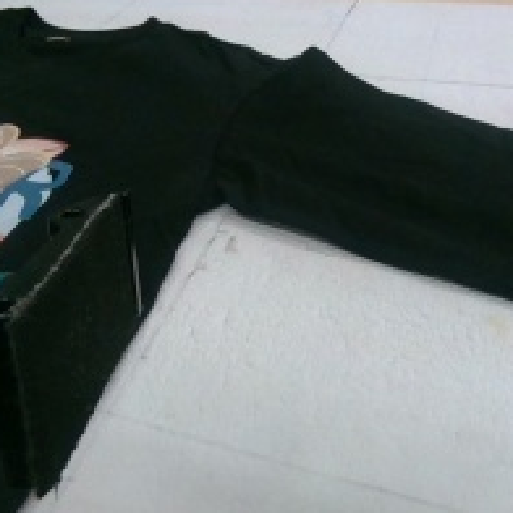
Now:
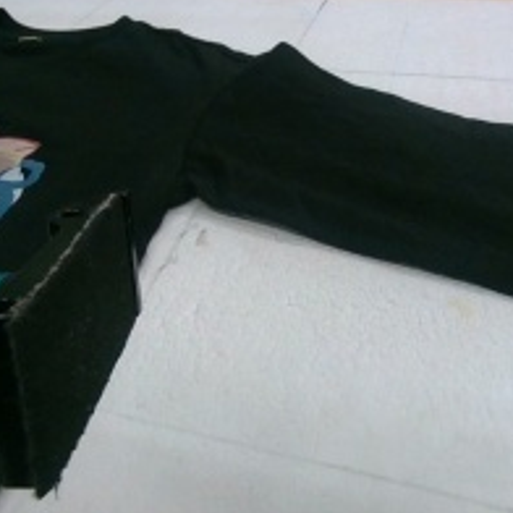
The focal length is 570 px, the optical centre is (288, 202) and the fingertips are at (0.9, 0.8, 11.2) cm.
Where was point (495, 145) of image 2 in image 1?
out of view
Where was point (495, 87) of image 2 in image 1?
out of view
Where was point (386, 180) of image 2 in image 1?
[419, 191]
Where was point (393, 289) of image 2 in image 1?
[427, 303]
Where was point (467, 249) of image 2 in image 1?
[503, 264]
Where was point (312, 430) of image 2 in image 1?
[345, 447]
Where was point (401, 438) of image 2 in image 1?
[437, 459]
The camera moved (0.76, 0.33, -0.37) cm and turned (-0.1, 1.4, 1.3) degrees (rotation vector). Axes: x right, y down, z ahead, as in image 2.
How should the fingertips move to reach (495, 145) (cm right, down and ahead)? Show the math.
Same point in image 1: out of view, so can't triangulate
Depth ≈ 28.6 cm
Right of the camera = (x - centre x) * depth / focal length = (495 - 288) * 28.6 / 570 = 10.4 cm
Down from the camera = (y - centre y) * depth / focal length = (145 - 202) * 28.6 / 570 = -2.9 cm
Offset = (right, down, depth) - fingertips = (10.4, -2.9, 28.6) - (0.9, 0.8, 11.2) = (9.5, -3.7, 17.4) cm
Between the fingers? no
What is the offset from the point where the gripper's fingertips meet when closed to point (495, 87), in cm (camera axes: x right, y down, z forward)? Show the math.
Same point in image 1: out of view, so can't triangulate
Depth ≈ 33.6 cm
Right of the camera = (x - centre x) * depth / focal length = (495 - 288) * 33.6 / 570 = 12.2 cm
Down from the camera = (y - centre y) * depth / focal length = (87 - 202) * 33.6 / 570 = -6.8 cm
Offset = (right, down, depth) - fingertips = (12.2, -6.8, 33.6) - (0.9, 0.8, 11.2) = (11.3, -7.6, 22.4) cm
Between the fingers? no
